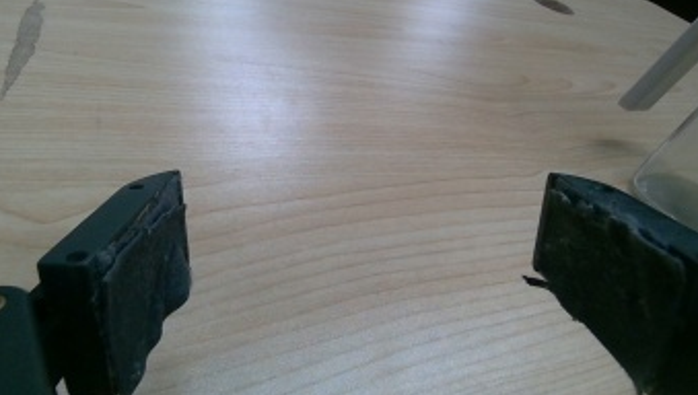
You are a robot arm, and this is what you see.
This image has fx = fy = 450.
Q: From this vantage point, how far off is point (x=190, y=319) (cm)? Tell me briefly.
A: Looks like 12.6 centimeters.
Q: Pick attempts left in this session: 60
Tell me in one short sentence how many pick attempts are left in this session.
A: There are 60 pick attempts left.
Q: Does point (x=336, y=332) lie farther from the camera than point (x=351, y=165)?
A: nope
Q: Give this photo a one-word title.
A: Gripper
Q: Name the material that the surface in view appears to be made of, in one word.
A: Wood
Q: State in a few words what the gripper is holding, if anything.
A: Nothing, it's empty
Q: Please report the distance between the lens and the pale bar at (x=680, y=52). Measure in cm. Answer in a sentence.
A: The depth is 23.8 centimeters.
